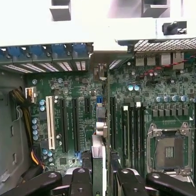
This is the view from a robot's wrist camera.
**Of the CPU socket at x=168, y=151 and the gpu at x=99, y=161, which has the smaller depth?**
the gpu

**Please work out how wide the CPU socket at x=168, y=151 is. Answer in cm. Roughly is fine.**
8cm

**Next, the distance between the gpu at x=99, y=161 and the CPU socket at x=168, y=151. Answer in cm. Roughly is fine.**
21cm

